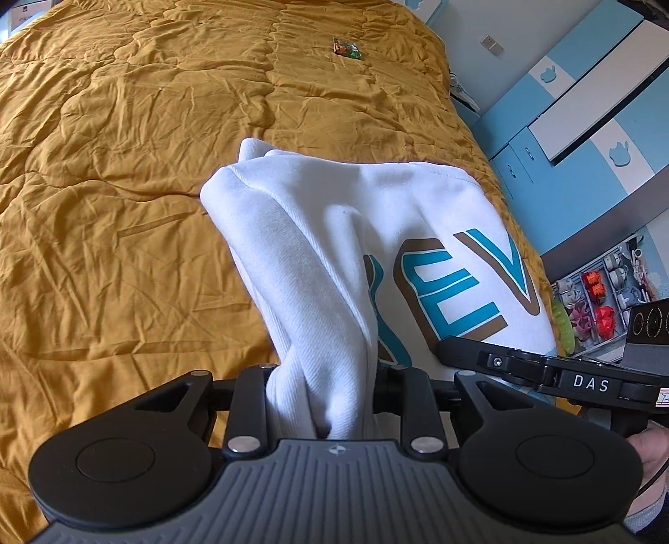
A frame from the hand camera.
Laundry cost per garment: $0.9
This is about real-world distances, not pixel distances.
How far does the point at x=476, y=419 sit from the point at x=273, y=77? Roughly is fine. roughly 0.68 metres
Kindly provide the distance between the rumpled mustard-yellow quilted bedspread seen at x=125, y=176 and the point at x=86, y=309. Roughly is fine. roughly 0.17 metres
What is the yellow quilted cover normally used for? It is normally used to cover a bed.
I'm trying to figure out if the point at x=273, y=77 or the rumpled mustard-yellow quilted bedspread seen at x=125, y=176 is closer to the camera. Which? the rumpled mustard-yellow quilted bedspread seen at x=125, y=176
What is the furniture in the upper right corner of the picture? It is a set of light blue and white cabinets.
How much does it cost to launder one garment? It costs $0.9 per garment.
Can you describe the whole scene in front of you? My gripper is holding a folded white garment with large blue and brown lettering above a bed with a mustard-yellow quilted cover. To the right are light blue and white cabinets and an open drawer divided into compartments of small items. A small colourful packet lies toward the far end of the bed.
